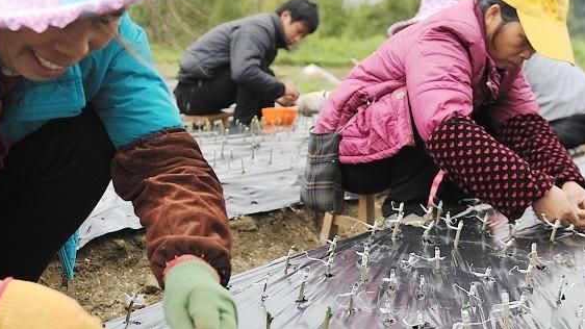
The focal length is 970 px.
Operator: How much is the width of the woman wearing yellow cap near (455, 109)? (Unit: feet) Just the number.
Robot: 1.7
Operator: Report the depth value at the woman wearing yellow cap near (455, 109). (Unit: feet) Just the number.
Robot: 7.0
